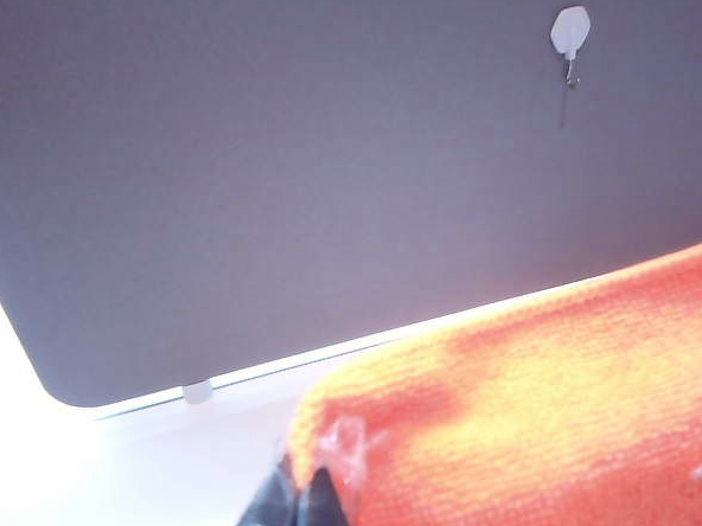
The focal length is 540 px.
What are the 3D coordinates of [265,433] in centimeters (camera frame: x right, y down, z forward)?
(-6.6, 13.1, 41.5)

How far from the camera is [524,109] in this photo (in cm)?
40.4

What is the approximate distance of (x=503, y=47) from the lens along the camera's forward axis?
374mm

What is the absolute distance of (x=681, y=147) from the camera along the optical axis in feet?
1.549

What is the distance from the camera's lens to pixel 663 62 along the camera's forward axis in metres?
0.421

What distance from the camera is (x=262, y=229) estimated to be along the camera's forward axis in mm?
387

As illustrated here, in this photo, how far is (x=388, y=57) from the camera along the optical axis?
352 mm

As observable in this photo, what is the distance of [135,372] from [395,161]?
0.834 feet

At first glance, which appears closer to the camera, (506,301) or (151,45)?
(151,45)

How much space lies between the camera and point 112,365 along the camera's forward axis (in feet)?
1.332

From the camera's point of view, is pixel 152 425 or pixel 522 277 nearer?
pixel 152 425

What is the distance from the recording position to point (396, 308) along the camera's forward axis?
0.465 m

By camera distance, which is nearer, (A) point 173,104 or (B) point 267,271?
(A) point 173,104

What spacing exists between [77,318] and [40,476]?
4.89 inches

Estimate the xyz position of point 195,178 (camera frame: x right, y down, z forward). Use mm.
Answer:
(-102, -55, 353)

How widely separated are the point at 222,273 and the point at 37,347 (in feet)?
0.447

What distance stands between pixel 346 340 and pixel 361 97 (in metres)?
0.209

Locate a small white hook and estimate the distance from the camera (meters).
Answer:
[569, 31], 0.382 meters
